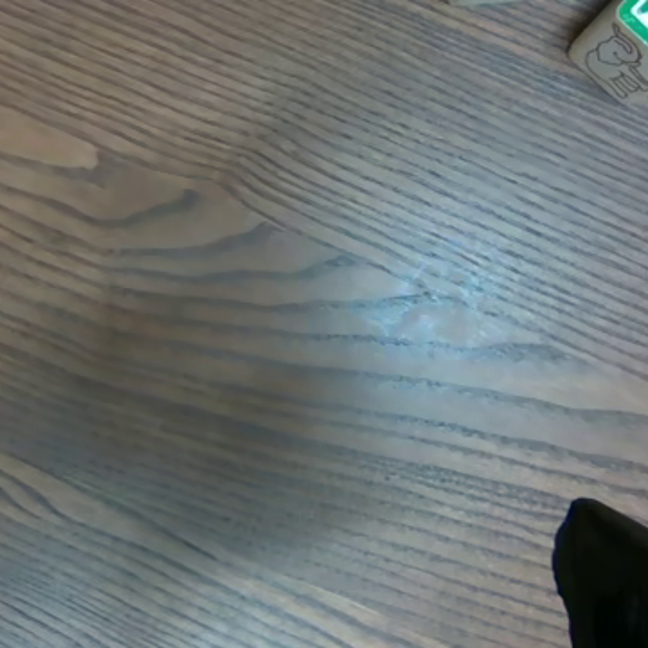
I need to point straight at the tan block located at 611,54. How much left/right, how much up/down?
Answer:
4.8 in right; 2.7 in up
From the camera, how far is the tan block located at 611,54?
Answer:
7.6 in
